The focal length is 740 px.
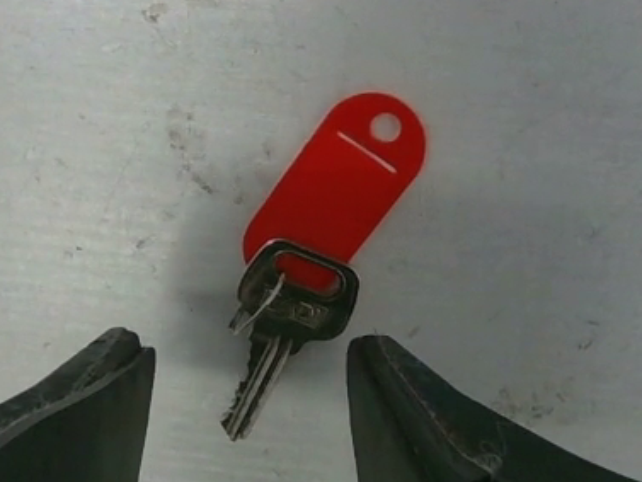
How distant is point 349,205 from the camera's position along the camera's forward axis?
15.6 centimetres

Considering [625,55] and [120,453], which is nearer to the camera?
[120,453]

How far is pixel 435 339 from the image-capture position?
16.7 cm

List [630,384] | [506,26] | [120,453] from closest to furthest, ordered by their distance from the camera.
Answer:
[120,453], [506,26], [630,384]

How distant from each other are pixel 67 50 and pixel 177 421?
89 millimetres

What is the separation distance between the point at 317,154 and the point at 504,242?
4.4cm

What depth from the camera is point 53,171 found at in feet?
0.520

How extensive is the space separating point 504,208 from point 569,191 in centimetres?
1.3

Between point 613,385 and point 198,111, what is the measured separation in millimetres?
109

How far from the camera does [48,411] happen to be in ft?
0.302

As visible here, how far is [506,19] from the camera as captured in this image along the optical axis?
0.145m

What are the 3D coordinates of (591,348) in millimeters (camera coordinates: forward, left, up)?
(165, -58, -23)

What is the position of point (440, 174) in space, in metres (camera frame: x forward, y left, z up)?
(0.155, -0.024, 0.014)

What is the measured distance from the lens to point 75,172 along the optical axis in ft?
0.520

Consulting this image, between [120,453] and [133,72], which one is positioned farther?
[133,72]

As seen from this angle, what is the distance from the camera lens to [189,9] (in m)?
0.147

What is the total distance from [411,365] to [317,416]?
0.208 feet

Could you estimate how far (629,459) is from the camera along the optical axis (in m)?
0.174

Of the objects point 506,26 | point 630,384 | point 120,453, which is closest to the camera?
point 120,453

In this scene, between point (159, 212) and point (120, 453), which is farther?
point (159, 212)

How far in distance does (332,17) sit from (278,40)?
0.012 metres

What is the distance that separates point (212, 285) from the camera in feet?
0.541

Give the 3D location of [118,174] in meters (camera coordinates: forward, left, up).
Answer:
(0.158, 0.044, 0.014)
